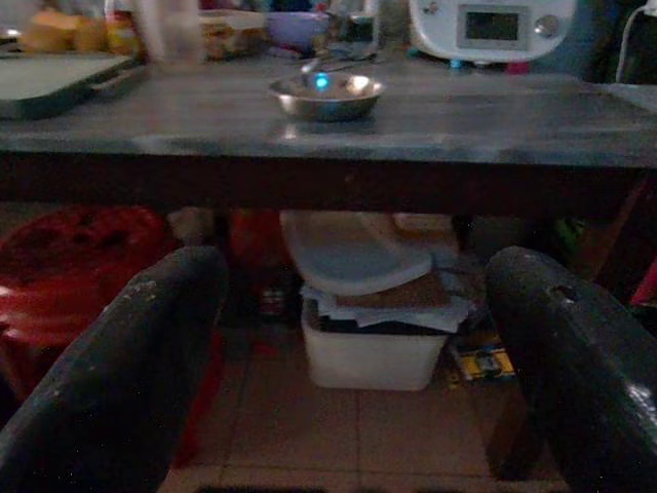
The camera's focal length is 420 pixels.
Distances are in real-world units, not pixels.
Measure the straight-line distance from pixel x=4, y=40 to pixel x=557, y=385. Reply in plain English.
Approximately 96.4 cm.
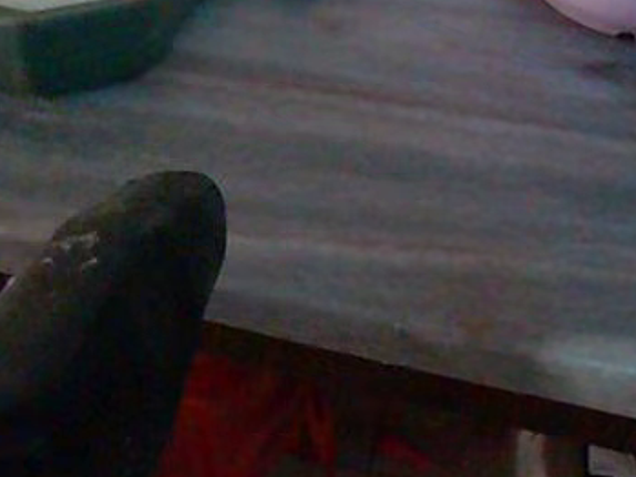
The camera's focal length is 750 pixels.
Measure the straight-line distance from pixel x=527, y=281 to pixel x=560, y=395. Reply in plain English.
Approximately 2.7 cm.
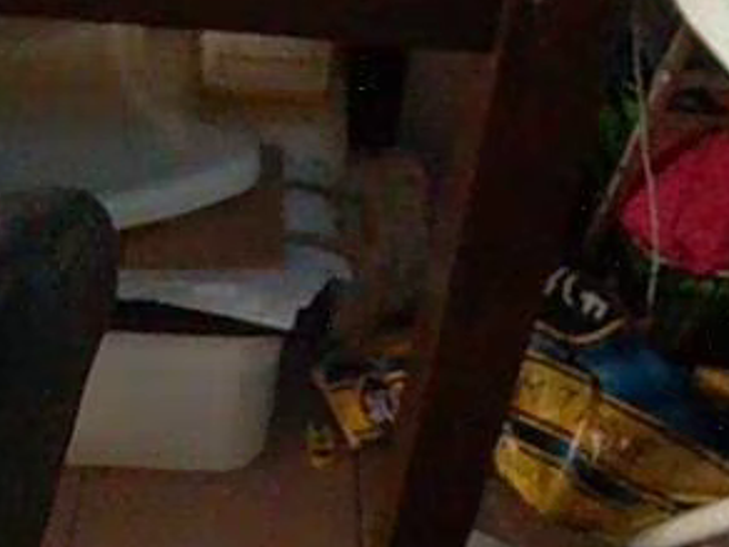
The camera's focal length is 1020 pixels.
Measure the straight-line distance from pixel x=627, y=158 to pixel x=365, y=18. Reply in plain English.
Approximately 58.9 cm.
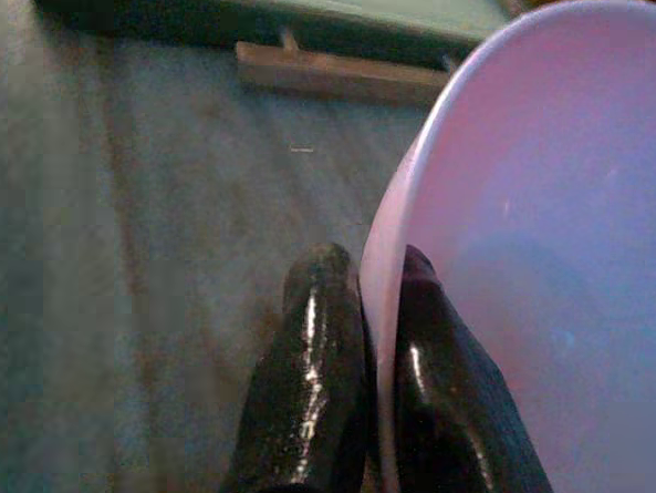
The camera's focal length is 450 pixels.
Measure the straight-line distance from pixel x=216, y=401 to pixel x=566, y=226. Reply in plain English.
Approximately 11.6 cm.
